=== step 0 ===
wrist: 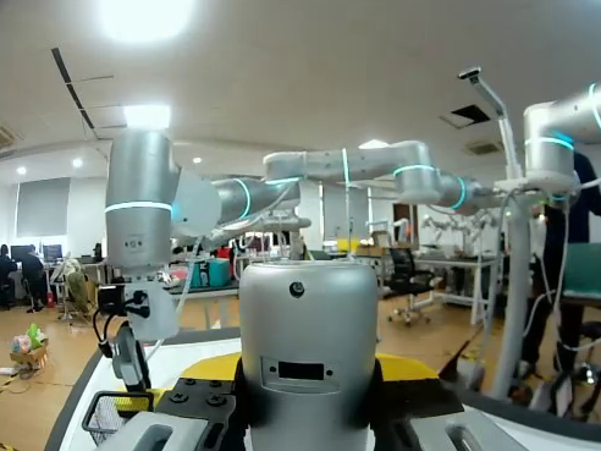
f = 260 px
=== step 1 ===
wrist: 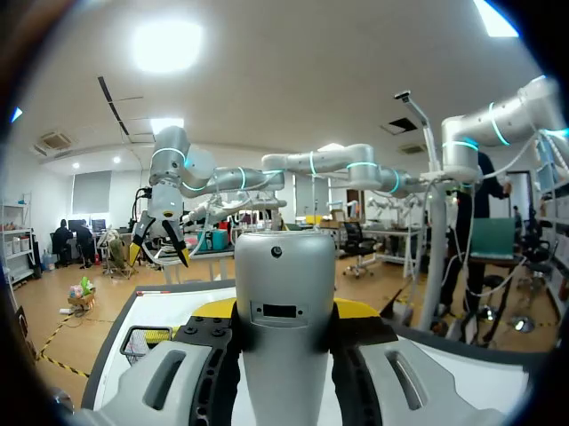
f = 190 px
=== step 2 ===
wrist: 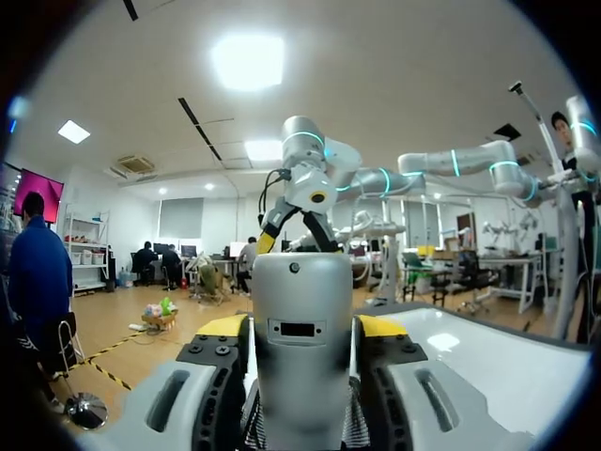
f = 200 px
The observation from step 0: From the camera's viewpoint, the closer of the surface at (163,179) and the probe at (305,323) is the probe at (305,323).
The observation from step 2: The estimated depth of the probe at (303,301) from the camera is 75 mm.
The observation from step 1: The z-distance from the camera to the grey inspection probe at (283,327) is 71 mm.
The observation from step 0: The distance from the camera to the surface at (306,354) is 70 mm.
